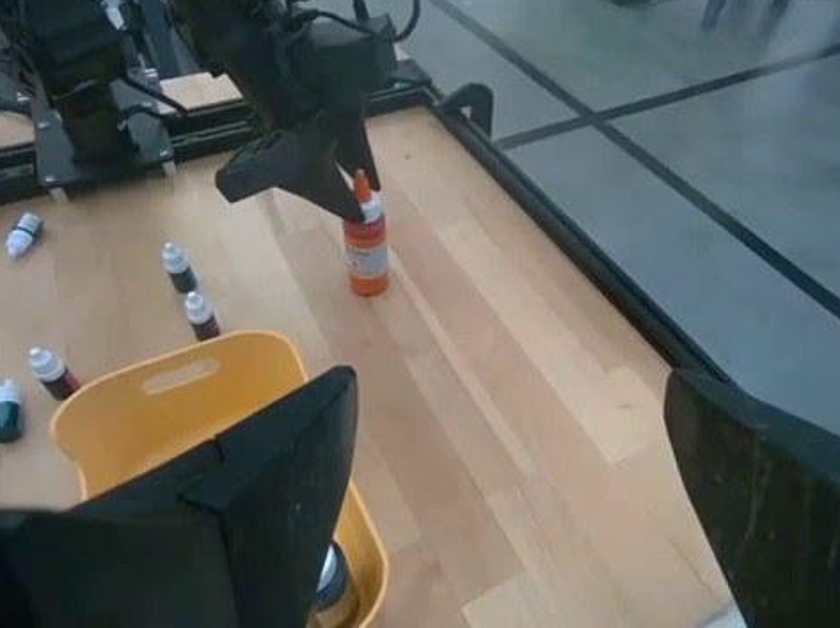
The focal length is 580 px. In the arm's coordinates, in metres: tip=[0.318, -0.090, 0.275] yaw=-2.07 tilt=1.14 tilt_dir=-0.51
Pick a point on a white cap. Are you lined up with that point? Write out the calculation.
White cap: at (199, 311)
Where the gripper would land, going straight down: below the image
Offset right in the image ≈ -0.211 m
Offset up in the image ≈ 0.260 m
Image right, in the arm's axes = (cos(yaw), sin(yaw)) = (cos(-2.07), sin(-2.07)) = (-0.479, -0.878)
Image up, in the arm's axes = (-sin(yaw), cos(yaw)) = (0.878, -0.479)
Move = offset right × image right + offset up × image up = -0.211 × (-0.479, -0.878) + 0.260 × (0.878, -0.479) = (0.329, 0.061) m
New position = tip + move = (0.318, -0.090) + (0.329, 0.061) = (0.647, -0.029) m
Length of the move = √(0.329² + 0.061²) = 0.335 m
Lined up (within 0.02 m)? 0.335 ≥ 0.02, so no
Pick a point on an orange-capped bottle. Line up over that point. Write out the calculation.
Orange-capped bottle: at (364, 236)
Where the gripper would land, going straight down: below the image
Offset right in the image ≈ -0.082 m
Offset up in the image ≈ 0.304 m
Image right, in the arm's axes = (cos(yaw), sin(yaw)) = (cos(-2.07), sin(-2.07)) = (-0.479, -0.878)
Image up, in the arm's axes = (-sin(yaw), cos(yaw)) = (0.878, -0.479)
Move = offset right × image right + offset up × image up = -0.082 × (-0.479, -0.878) + 0.304 × (0.878, -0.479) = (0.306, -0.074) m
New position = tip + move = (0.318, -0.090) + (0.306, -0.074) = (0.624, -0.164) m
Length of the move = √(0.306² + (-0.074)²) = 0.315 m
Lined up to begin with (within 0.02 m)? 0.315 ≥ 0.02, so no
